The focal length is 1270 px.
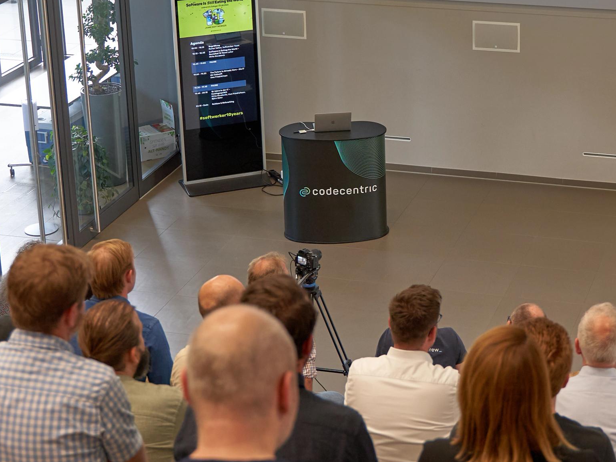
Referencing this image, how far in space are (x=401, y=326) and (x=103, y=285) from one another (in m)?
1.32

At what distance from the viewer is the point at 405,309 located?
409cm

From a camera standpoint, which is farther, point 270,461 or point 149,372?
point 149,372

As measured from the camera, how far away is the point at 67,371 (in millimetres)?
2979

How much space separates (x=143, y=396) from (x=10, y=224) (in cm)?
479

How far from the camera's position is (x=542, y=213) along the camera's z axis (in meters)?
9.47

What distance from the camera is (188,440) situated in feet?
9.99

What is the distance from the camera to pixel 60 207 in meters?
8.90

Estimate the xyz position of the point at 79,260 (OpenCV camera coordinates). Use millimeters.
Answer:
(-527, 68, 3031)

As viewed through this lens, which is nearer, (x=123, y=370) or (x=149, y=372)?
(x=123, y=370)

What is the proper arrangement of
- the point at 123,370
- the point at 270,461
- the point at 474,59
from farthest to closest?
1. the point at 474,59
2. the point at 123,370
3. the point at 270,461

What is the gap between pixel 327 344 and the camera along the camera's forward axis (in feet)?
25.0

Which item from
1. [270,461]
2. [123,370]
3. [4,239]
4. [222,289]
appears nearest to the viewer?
[270,461]

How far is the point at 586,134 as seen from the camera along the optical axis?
9.77 meters

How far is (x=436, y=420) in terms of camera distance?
3989 millimetres

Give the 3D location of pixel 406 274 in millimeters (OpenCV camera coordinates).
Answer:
(658, 292, 8493)

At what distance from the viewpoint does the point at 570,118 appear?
9790mm

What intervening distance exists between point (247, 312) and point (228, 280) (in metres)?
2.70

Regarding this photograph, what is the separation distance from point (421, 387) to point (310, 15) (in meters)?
6.65

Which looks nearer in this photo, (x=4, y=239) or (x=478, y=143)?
(x=4, y=239)

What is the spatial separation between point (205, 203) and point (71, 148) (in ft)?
4.37

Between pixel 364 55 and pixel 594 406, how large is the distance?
6543mm

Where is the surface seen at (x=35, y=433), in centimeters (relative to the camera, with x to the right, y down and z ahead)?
(-61, 46, 298)
